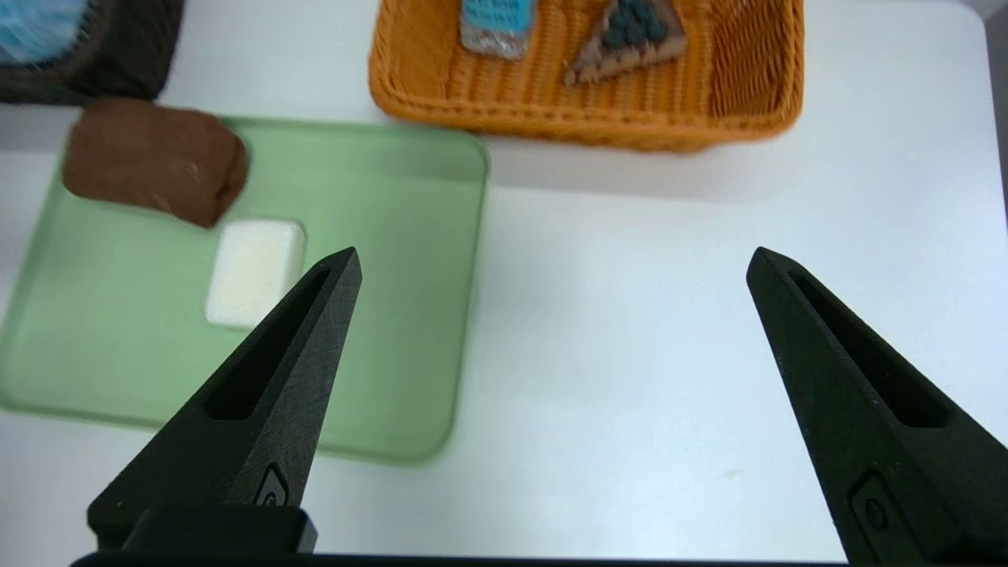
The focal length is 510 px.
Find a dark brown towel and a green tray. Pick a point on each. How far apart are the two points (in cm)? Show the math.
Dark brown towel: at (155, 158), depth ≈ 38.8 cm
Green tray: at (113, 349), depth ≈ 40.9 cm
Gap in the image plane ≈ 15.7 cm
Depth gap = 40.9 − 38.8 = 2.1 cm
Total distance = √(gap in the image plane² + depth gap²) = √(15.7² + 2.1²) = 15.8 cm
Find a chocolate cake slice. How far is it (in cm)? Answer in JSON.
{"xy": [639, 36], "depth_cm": 38.1}
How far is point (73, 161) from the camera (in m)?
0.401
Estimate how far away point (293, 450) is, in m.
0.081
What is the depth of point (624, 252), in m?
0.404
